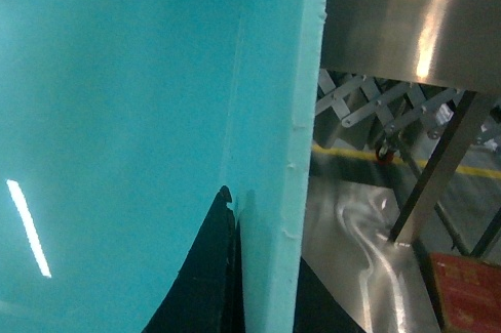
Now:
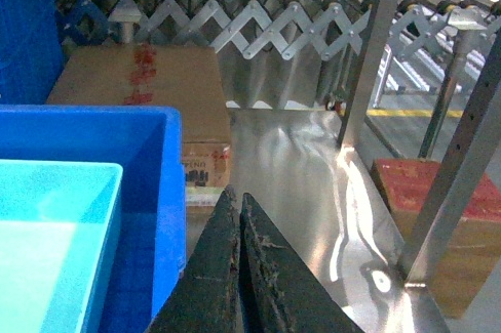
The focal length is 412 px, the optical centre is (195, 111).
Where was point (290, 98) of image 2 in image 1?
[338, 137]
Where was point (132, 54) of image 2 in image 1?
hidden
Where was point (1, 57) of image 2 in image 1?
hidden
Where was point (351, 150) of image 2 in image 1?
[406, 245]
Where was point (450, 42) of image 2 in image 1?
out of view
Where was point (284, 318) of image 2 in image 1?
on the gripper
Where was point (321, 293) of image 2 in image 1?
on the gripper
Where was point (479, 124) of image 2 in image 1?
out of view
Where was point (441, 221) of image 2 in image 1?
out of view
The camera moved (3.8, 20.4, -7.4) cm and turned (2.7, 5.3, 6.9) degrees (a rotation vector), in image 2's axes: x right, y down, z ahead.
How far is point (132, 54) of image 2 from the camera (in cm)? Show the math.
Same point in image 1: hidden, so can't triangulate
Depth ≈ 105.8 cm
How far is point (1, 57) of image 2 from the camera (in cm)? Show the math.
Same point in image 1: hidden, so can't triangulate
Depth ≈ 66.1 cm
